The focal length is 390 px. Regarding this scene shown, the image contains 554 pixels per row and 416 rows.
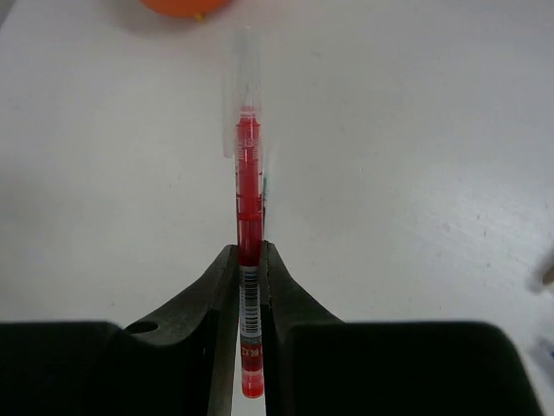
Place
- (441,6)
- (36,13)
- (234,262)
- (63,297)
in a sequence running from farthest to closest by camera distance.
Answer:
(36,13)
(63,297)
(441,6)
(234,262)

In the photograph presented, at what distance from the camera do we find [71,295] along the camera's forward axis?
38.4 centimetres

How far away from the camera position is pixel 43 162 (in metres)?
0.420

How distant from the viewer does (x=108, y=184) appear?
1.300 ft

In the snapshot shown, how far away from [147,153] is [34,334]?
382 mm

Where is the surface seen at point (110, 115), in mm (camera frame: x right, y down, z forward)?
(-181, -101, 411)

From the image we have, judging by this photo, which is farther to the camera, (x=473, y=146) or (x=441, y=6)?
(x=441, y=6)

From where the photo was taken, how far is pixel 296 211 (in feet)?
1.143

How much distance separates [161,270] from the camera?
1.204 feet

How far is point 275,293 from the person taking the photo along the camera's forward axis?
9.5cm

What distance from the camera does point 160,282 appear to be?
0.365 m

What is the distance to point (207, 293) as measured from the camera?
95 millimetres

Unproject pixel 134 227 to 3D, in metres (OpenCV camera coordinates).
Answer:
(-0.142, 0.020, 0.381)

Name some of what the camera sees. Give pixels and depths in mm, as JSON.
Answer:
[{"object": "red pen", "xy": [249, 200], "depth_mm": 139}]

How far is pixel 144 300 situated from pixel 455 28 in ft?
1.247

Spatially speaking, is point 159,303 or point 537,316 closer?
point 537,316

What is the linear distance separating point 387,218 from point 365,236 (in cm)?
2.3

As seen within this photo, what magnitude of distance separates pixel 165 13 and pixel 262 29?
3.94 inches
